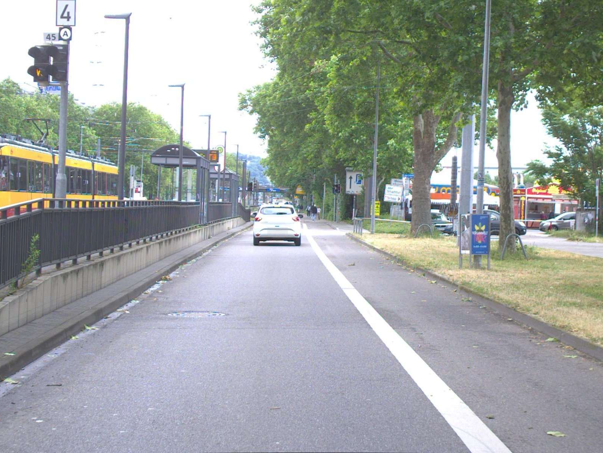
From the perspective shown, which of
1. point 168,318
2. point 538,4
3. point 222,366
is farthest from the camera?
point 538,4

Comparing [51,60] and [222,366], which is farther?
[51,60]

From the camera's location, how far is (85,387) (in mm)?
10820

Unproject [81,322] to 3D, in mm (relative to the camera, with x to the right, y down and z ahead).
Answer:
(-2610, 1134, 15362)

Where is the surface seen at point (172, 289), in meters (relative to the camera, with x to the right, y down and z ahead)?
(-2.35, 1.14, 23.57)

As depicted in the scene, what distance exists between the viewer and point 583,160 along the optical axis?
256 feet

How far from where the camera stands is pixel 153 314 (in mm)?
18021

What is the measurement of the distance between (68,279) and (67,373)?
4.95m

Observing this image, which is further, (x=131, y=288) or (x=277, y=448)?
(x=131, y=288)

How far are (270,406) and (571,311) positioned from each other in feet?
28.0

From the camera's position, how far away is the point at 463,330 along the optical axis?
16.1 m

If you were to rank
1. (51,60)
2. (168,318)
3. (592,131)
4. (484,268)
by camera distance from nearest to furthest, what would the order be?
1. (168,318)
2. (51,60)
3. (484,268)
4. (592,131)

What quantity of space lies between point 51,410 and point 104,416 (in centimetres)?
45

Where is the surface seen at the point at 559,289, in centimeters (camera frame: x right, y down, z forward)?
(449, 109, 2243)

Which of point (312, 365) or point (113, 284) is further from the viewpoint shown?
point (113, 284)

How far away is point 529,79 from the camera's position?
3556cm

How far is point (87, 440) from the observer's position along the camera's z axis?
8414 millimetres

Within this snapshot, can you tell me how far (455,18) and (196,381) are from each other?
1095 inches

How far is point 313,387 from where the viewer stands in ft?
35.5

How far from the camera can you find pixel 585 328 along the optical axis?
48.1 feet

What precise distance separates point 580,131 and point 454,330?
62.3m

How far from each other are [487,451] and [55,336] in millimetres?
6743

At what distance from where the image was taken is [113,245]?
70.8ft
